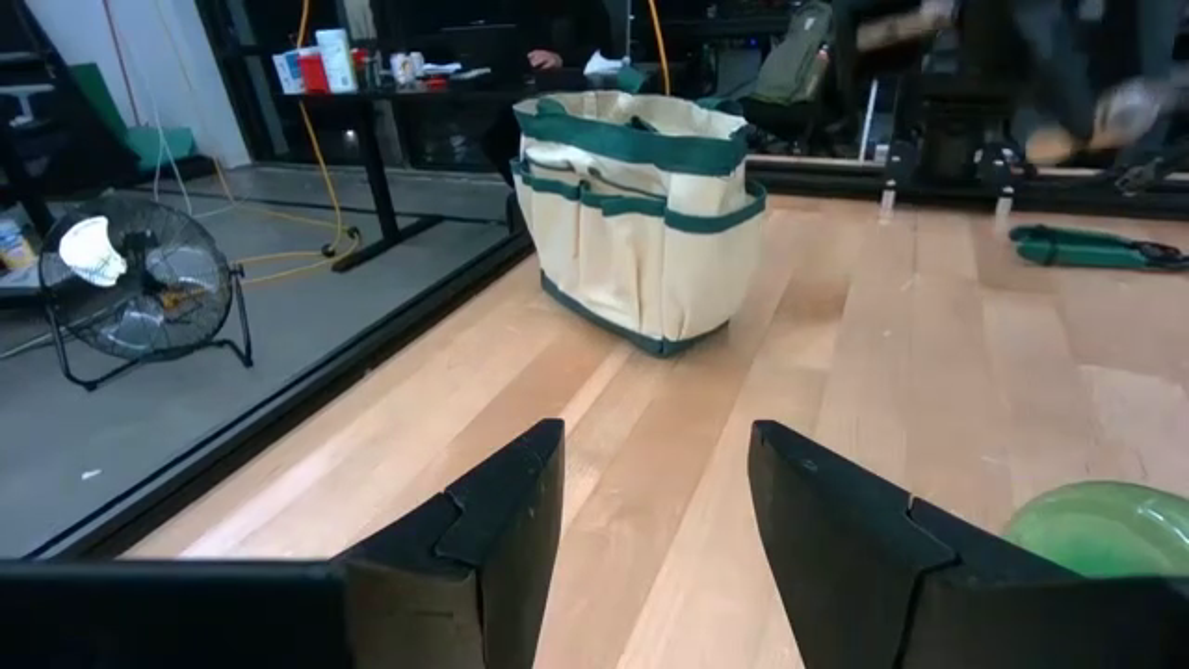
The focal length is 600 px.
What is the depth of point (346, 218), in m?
3.184
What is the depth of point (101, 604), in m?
0.035
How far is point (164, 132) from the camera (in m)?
3.488
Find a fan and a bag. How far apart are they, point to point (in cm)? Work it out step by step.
Fan: pixel (142, 288), depth ≈ 185.4 cm
Bag: pixel (641, 207), depth ≈ 35.7 cm
Difference across the image ≈ 145.4 cm
Depth difference = 185.4 - 35.7 = 149.7 cm
Total distance = √(difference across the image² + depth difference²) = √(145.4² + 149.7²) = 208.7 cm
